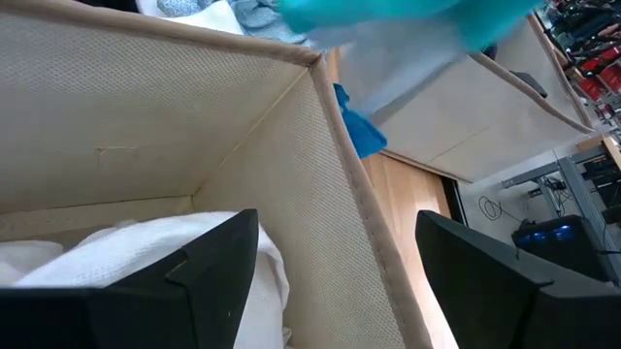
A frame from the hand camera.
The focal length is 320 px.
Relative to the gripper, the white garment at (x=214, y=18) is on the left.
Along the gripper's pointing direction, the white garment at (x=214, y=18) lies ahead of the fingertips by 21 centimetres.
